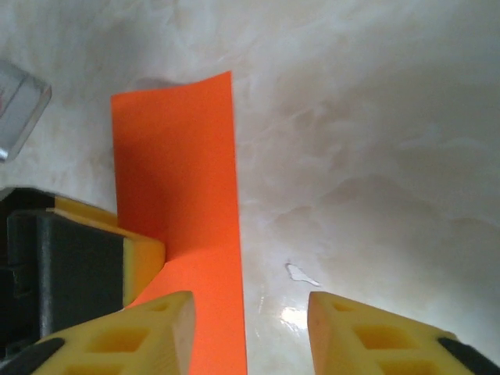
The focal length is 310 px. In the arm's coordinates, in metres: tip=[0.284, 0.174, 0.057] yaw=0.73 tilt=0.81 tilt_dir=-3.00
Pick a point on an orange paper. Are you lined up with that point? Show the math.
Orange paper: pixel (173, 133)
Spot straight below the gripper: (324, 271)
Offset right in the image: about -0.096 m
Offset up in the image: about 0.067 m
Image right, in the arm's axes = (cos(yaw), sin(yaw)) = (cos(0.73), sin(0.73)) = (0.745, 0.667)
Image up, in the arm's axes = (-sin(yaw), cos(yaw)) = (-0.667, 0.745)
Move = offset right * image right + offset up * image up = -0.096 * (0.745, 0.667) + 0.067 * (-0.667, 0.745) = (-0.116, -0.014) m
New position = tip + move = (0.284, 0.174) + (-0.116, -0.014) = (0.168, 0.160) m
Distance to move = sqrt((-0.116)^2 + (-0.014)^2) = 0.117 m
Lined up (within 0.02 m)? 0.117 >= 0.02, so no
